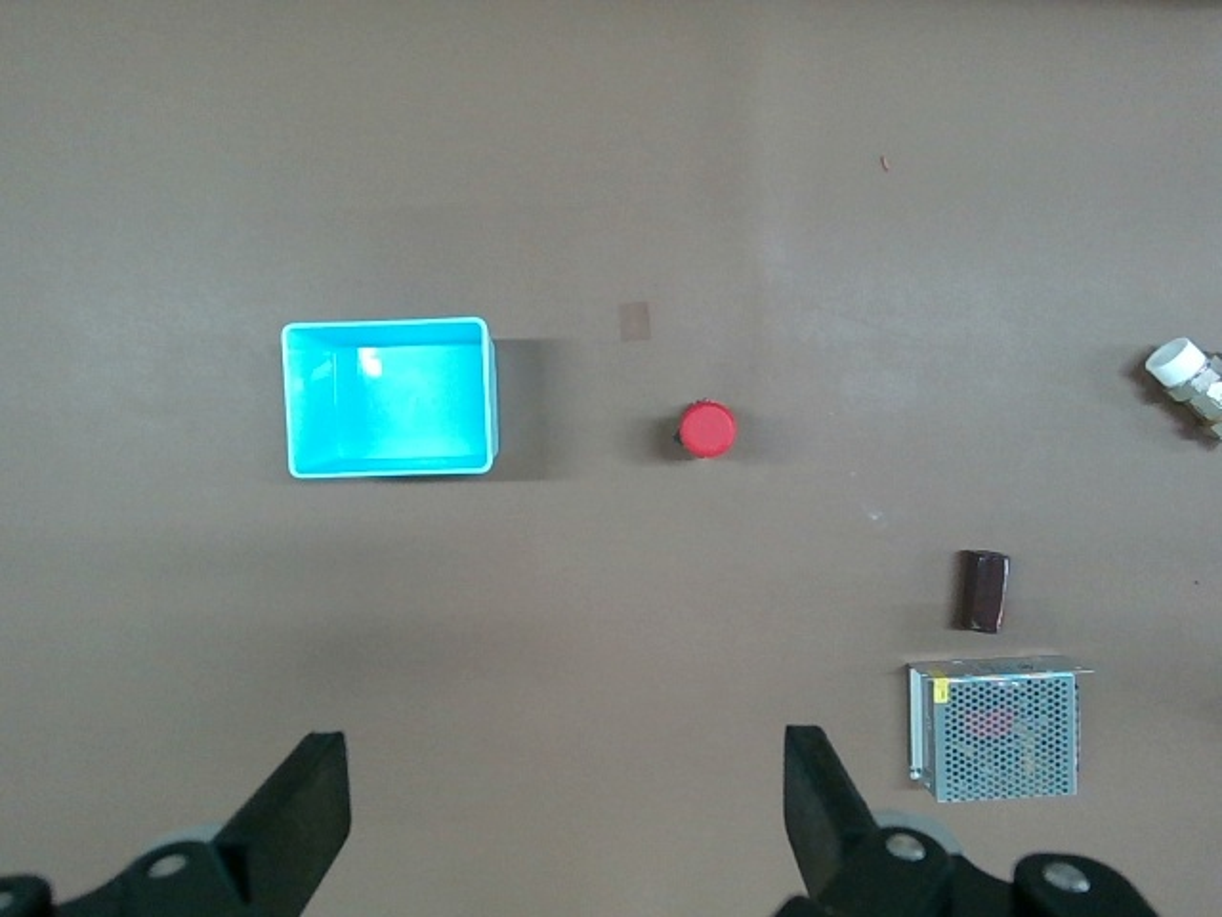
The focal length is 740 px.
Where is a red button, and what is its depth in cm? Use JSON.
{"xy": [707, 428], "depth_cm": 51.0}
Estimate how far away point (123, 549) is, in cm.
59.4
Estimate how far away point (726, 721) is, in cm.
60.0
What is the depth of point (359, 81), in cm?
57.1
